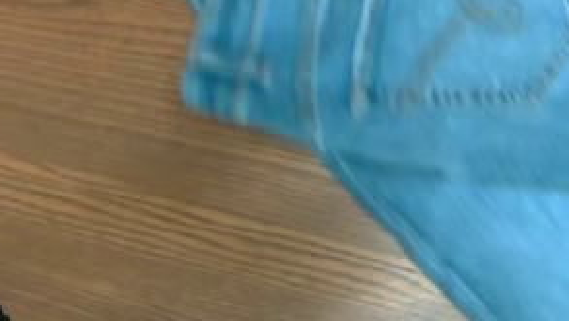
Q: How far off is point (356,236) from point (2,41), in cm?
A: 28.9
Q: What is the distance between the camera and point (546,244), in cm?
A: 41.1
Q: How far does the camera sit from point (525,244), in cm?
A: 41.3
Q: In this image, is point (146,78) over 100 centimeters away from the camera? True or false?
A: False.
